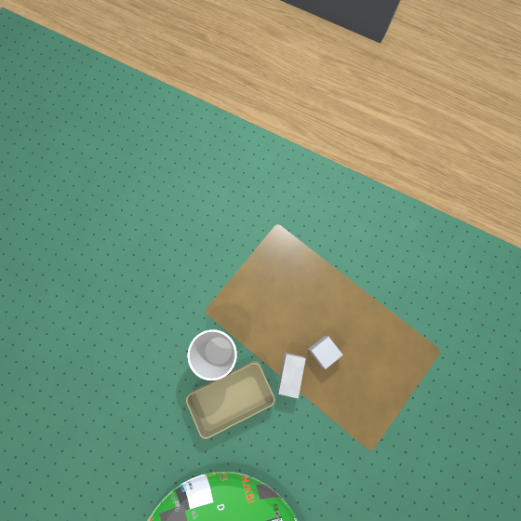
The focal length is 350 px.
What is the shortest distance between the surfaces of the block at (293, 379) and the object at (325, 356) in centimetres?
1.5 centimetres.
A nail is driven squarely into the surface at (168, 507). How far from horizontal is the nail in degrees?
68°.
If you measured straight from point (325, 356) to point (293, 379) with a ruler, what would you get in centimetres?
6.2 centimetres.
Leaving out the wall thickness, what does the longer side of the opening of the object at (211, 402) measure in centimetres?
12.7 centimetres.
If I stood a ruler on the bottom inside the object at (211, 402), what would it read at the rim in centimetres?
3.2 centimetres.
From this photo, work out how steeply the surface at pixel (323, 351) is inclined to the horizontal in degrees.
0°.
